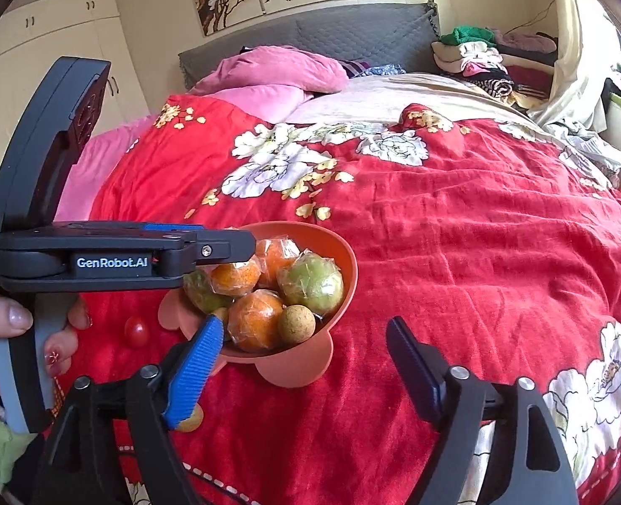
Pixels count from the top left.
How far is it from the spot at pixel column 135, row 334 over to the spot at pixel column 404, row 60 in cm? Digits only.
205.7

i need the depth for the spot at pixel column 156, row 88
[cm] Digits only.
187.8

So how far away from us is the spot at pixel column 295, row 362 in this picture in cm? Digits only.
13.6

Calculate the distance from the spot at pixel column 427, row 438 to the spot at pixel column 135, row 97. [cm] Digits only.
307.4

